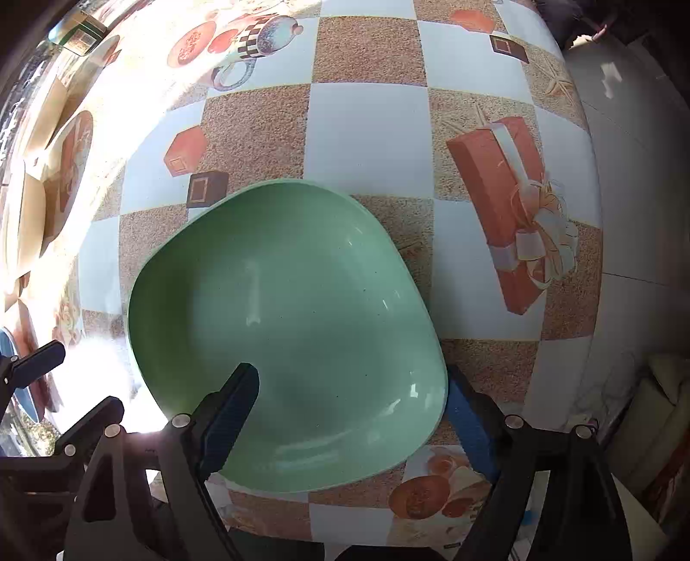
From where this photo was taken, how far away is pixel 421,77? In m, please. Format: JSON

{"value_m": 0.096}

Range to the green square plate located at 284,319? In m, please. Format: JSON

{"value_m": 0.119}

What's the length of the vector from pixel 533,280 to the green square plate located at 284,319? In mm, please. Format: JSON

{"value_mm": 122}

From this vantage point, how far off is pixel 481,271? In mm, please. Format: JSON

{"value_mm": 110}

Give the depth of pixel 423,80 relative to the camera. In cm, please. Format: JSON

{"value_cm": 9.7}

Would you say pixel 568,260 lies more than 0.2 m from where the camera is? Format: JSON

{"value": false}

